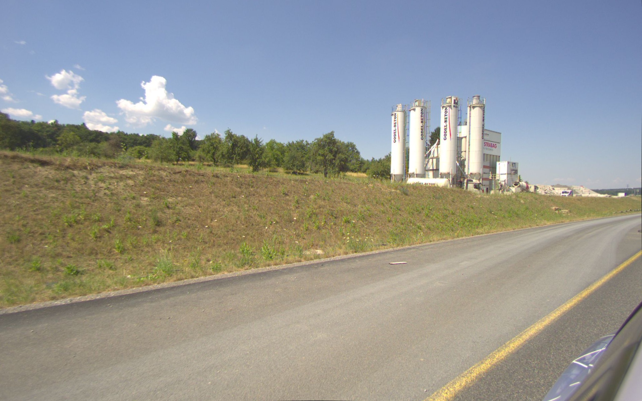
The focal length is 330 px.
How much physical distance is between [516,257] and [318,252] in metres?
5.78

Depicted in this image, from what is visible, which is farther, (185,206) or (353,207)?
(353,207)

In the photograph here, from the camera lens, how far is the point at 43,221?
836 centimetres

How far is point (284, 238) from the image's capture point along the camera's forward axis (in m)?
11.5

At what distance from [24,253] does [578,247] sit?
15109 mm

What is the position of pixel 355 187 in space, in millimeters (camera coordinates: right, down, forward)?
(2146, -474, 18464)

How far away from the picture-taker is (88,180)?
10.3 metres

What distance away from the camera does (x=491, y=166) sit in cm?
7342

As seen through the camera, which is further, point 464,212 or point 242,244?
point 464,212

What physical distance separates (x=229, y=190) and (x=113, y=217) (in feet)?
14.6

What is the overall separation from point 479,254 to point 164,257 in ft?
27.9

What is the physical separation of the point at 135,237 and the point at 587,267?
11077mm

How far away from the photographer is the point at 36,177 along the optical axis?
9520 mm

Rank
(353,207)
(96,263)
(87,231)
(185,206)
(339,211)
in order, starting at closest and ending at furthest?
1. (96,263)
2. (87,231)
3. (185,206)
4. (339,211)
5. (353,207)

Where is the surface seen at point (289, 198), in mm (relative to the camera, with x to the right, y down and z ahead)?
(-1182, 86, 14358)

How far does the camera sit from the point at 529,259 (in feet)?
27.5

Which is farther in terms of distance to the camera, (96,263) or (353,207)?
(353,207)

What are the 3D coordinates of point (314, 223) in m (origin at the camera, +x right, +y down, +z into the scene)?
(-0.10, 1.05, 13.32)

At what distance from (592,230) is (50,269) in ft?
71.4

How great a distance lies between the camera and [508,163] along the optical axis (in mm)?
78203

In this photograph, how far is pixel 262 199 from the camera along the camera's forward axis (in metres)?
13.4

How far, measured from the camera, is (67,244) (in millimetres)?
8092

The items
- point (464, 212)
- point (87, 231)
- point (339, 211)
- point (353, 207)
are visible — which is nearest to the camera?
point (87, 231)
